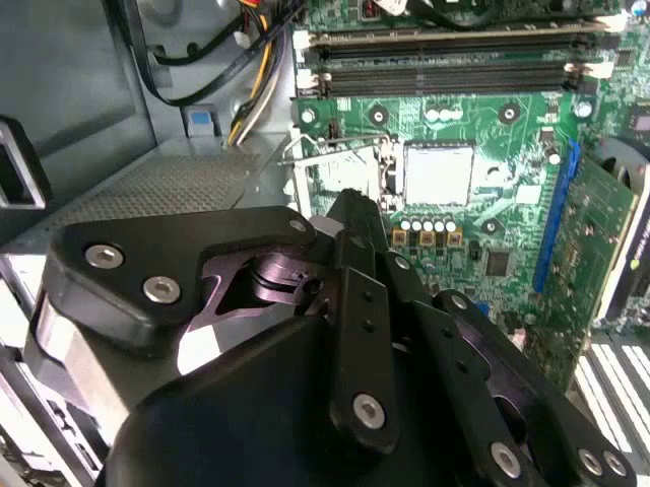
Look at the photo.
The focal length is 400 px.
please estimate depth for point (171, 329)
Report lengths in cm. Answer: It's about 7.0 centimetres away.
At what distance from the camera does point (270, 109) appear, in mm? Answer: About 280 millimetres.
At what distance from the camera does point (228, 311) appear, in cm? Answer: 10.3 centimetres from the camera.
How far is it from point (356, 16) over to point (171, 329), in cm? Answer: Just about 22.5 centimetres.
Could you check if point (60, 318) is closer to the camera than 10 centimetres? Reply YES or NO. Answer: YES
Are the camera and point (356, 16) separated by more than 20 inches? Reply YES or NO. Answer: NO
